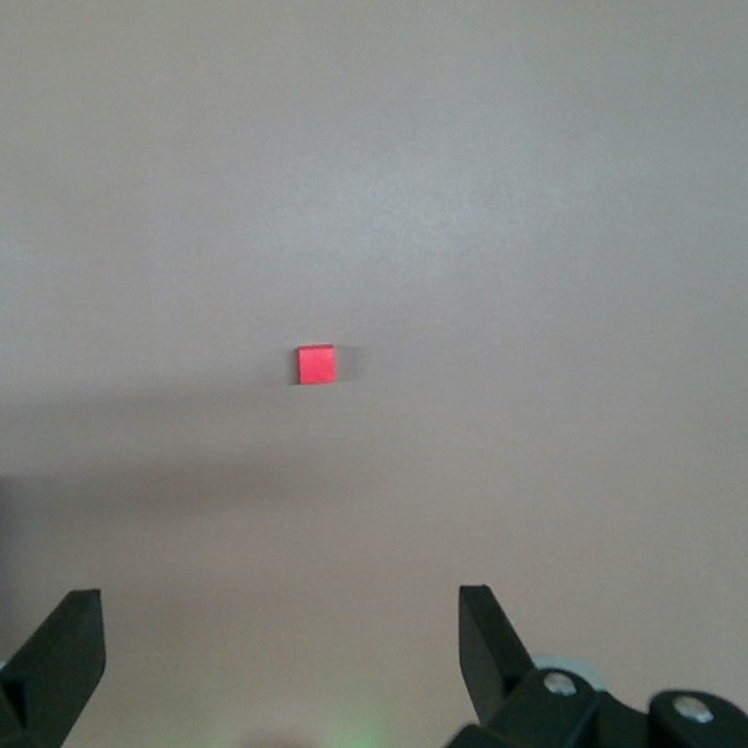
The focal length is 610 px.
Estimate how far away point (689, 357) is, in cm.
63.5
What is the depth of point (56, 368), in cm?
62.8
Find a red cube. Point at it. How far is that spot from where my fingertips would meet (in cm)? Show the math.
Where the fingertips would meet: at (282, 596), depth ≈ 16.4 cm
Red cube: at (315, 359), depth ≈ 60.1 cm
Ahead = object depth - fingertip depth = 60.1 - 16.4 = 43.7 cm
Right of the fingertips ≈ 0.5 cm
Down from the fingertips ≈ -7.7 cm
Total distance = √(ahead² + right² + down²) = √(43.7² + 0.5² + (-7.7)²) = 44.4 cm
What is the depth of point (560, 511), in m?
0.660
